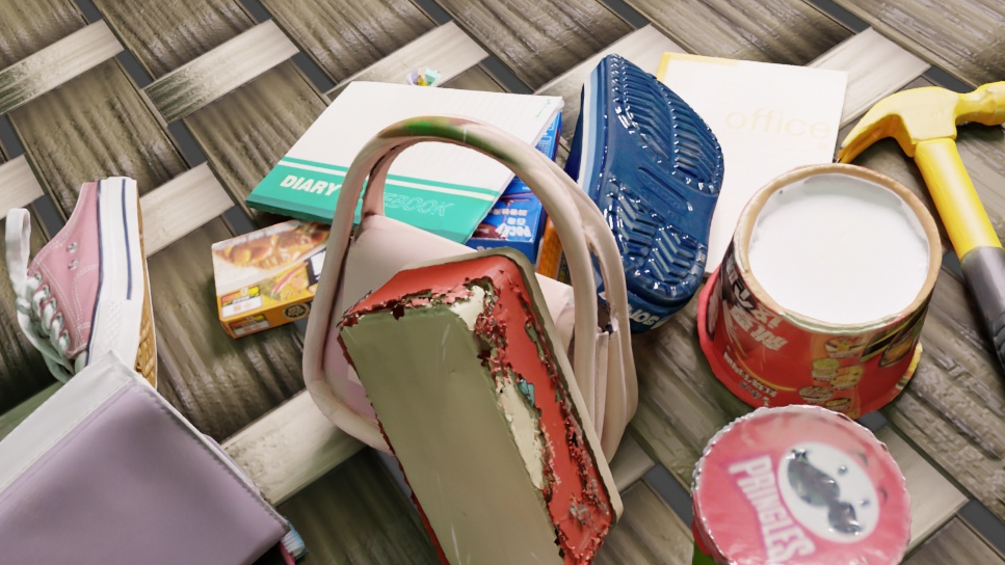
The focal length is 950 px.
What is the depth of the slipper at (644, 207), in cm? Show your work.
Edge pixels: (602, 59), (697, 289)
Physical span across the line of sight: about 16.6 cm
Span in the image = sqrt((697 - 602)^2 + (289 - 59)^2) = 249 px
Depth = focal length * physical span / span in the image = 950 * 16.6 / 249 = 63.3 cm
